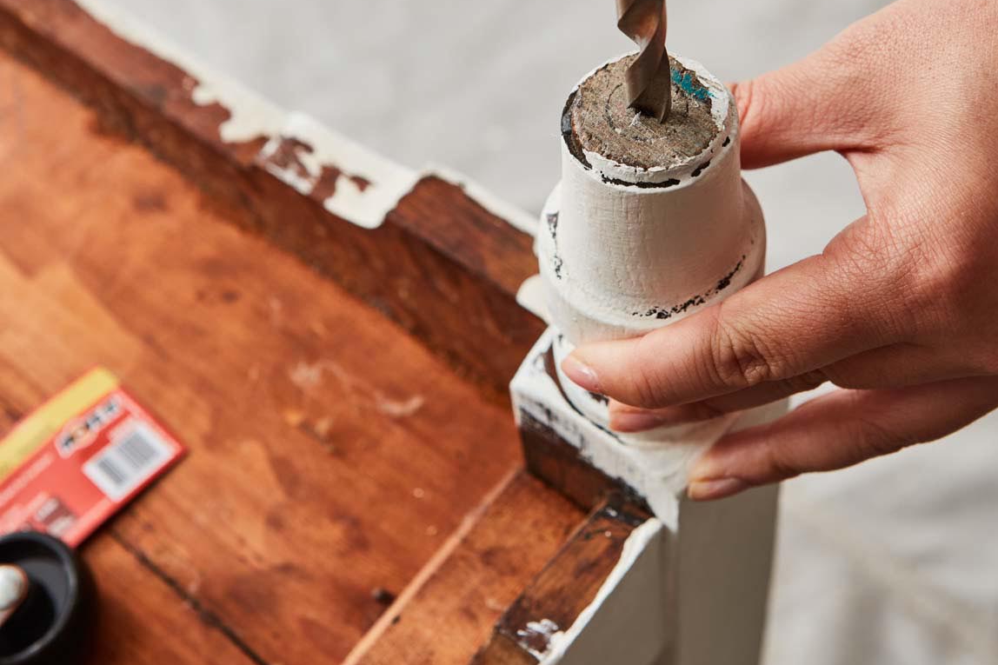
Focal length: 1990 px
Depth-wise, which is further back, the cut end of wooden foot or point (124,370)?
Point (124,370) is the more distant one.
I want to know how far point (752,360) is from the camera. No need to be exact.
About 18 inches.
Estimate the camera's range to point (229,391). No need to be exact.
I'd say 24 inches.
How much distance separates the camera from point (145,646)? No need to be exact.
The depth is 21 inches.
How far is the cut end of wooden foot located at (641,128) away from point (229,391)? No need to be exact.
9 inches
